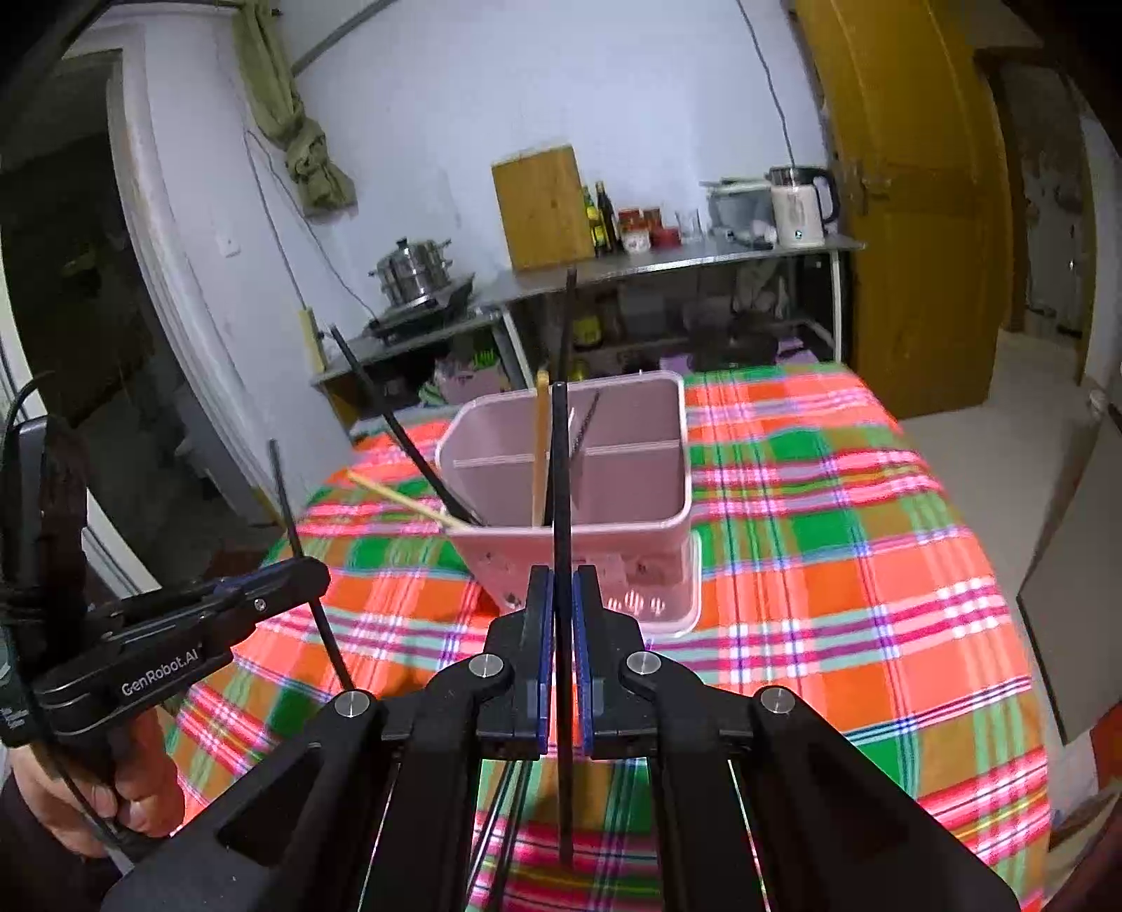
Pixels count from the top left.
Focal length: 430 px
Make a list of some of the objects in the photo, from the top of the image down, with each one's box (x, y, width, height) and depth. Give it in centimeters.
- wooden cutting board: [492, 146, 103, 125]; 135.0 cm
- white electric kettle: [768, 166, 72, 82]; 89.2 cm
- metal kitchen table: [473, 235, 392, 127]; 125.4 cm
- stainless steel pot: [370, 238, 82, 69]; 125.1 cm
- metal kitchen table: [311, 301, 222, 87]; 133.1 cm
- clear plastic container: [436, 372, 264, 266]; 24.8 cm

